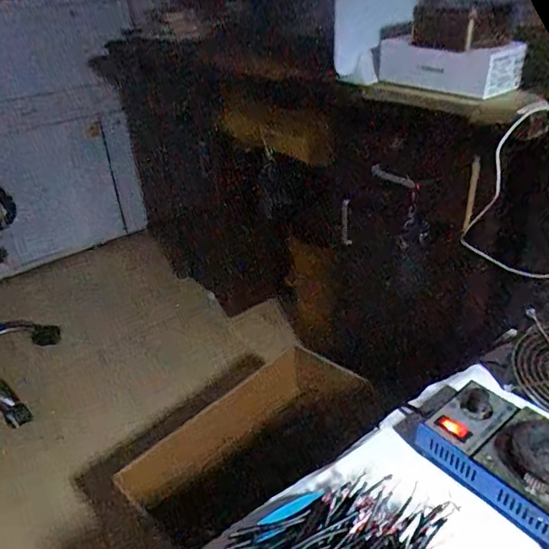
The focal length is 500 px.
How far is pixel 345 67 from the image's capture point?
738 mm

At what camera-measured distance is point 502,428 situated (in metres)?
0.462

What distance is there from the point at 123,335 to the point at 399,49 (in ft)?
2.760

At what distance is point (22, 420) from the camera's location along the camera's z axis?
118.7cm

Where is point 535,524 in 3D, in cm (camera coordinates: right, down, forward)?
(21.6, 20.7, 41.1)

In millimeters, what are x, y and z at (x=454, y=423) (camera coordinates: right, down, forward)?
(170, 141, 472)

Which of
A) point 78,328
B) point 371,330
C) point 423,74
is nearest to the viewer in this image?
point 423,74

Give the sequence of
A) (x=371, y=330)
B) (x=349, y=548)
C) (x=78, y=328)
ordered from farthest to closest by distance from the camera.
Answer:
(x=78, y=328), (x=371, y=330), (x=349, y=548)

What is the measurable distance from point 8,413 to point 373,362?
0.861 metres

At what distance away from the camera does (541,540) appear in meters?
0.409

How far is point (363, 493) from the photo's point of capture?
41.7 cm

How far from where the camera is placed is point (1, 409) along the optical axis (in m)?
1.165

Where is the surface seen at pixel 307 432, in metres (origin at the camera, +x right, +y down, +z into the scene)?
(0.066, 0.311, 0.981)

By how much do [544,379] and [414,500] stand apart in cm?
21.2

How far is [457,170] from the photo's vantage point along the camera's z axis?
73.5cm

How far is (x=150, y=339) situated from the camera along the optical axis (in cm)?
119.3

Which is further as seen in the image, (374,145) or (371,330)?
(371,330)

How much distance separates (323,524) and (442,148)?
0.548 m

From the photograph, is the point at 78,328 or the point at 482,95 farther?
the point at 78,328

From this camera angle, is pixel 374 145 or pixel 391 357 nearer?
pixel 374 145

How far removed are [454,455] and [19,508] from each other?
1.197 m

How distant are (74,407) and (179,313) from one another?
0.366 m

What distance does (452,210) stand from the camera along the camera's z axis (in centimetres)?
79.3
